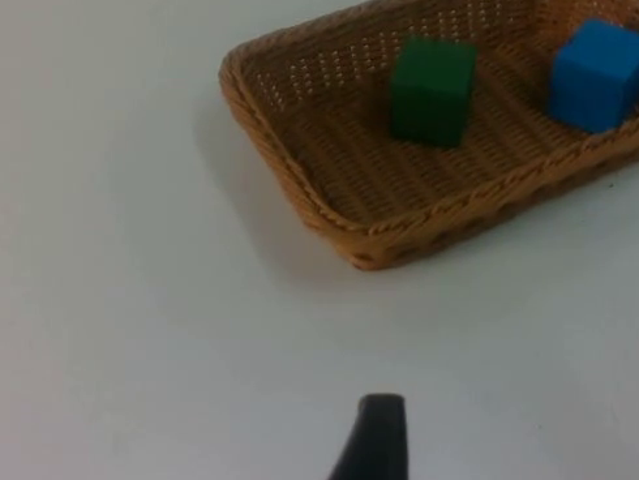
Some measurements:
What's the z-distance of the spot at pixel column 457, row 142 from the camera?

20.8 inches.

Could you estimate how far the spot at pixel column 587, row 313 is from the camera?

18.1 inches.

Calculate the distance from the spot at pixel column 511, row 478 to the spot at pixel column 587, row 313.

4.4 inches.

What distance separates the spot at pixel column 78, row 81 from the camera?

24.2 inches.

Does the spot at pixel column 624, row 286 fall at a range of less than 9 inches from the camera?

No.

Under 26 inches from the camera, the spot at pixel column 511, row 478?

Yes.

